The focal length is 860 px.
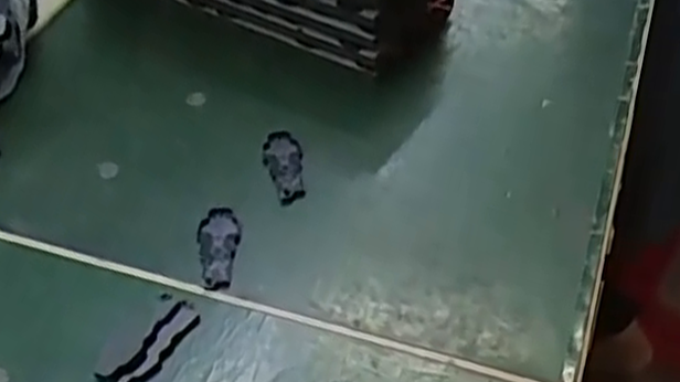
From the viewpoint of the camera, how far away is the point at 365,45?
1.318 ft

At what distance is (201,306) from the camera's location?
32.4 cm

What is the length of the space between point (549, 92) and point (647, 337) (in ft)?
2.468

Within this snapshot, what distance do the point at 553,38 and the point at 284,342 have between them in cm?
21.9

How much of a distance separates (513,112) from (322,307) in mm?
144

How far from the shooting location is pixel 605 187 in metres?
0.356

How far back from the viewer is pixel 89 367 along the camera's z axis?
0.306 m

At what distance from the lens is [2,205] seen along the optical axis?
366 mm

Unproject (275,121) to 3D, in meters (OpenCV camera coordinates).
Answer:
(-0.030, -0.032, 0.400)

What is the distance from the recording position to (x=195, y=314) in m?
0.320

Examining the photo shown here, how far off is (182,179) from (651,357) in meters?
0.854

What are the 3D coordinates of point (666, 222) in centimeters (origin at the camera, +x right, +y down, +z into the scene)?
(36.9, 3.6, 95.6)

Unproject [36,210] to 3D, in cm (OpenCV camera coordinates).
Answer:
(-12.7, 0.8, 36.4)

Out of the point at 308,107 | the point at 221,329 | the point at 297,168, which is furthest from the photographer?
the point at 308,107

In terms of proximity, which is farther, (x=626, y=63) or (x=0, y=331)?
(x=626, y=63)

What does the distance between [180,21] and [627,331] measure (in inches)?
31.24

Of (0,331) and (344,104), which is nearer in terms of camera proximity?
(0,331)

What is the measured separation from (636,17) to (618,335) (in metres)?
0.701

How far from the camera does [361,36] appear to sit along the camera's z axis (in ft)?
1.310

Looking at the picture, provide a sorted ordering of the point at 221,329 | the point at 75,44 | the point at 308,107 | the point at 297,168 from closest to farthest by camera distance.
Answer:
1. the point at 221,329
2. the point at 297,168
3. the point at 308,107
4. the point at 75,44

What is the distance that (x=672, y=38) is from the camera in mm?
694

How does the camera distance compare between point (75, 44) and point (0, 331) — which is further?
point (75, 44)

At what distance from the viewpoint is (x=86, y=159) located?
383 mm
